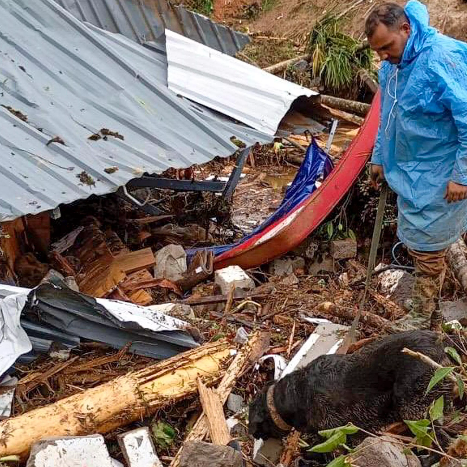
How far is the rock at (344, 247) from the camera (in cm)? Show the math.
Edge pixels: (329, 249), (357, 249)
Real span ~ 26.5 cm
Apparent span = 357 - 329 = 28 px
Focal length ~ 670 px
Depth = focal length * real span / apparent span = 670 * 26.5 / 28 = 634.1 cm
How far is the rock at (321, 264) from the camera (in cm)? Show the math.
Edge pixels: (308, 268), (335, 268)
Real span ~ 25.9 cm
Apparent span = 335 - 308 = 27 px
Depth = focal length * real span / apparent span = 670 * 25.9 / 27 = 642.7 cm
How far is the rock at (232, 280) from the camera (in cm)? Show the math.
Edge pixels: (215, 283), (250, 276)
Real span ~ 30.9 cm
Apparent span = sqrt((250 - 215)**2 + (283 - 276)**2) = 36 px
Depth = focal length * real span / apparent span = 670 * 30.9 / 36 = 575.1 cm
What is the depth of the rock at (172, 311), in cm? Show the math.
Edge pixels: (150, 305), (194, 318)
Real span ~ 35.4 cm
Apparent span = sqrt((194 - 150)**2 + (318 - 305)**2) = 46 px
Depth = focal length * real span / apparent span = 670 * 35.4 / 46 = 515.6 cm
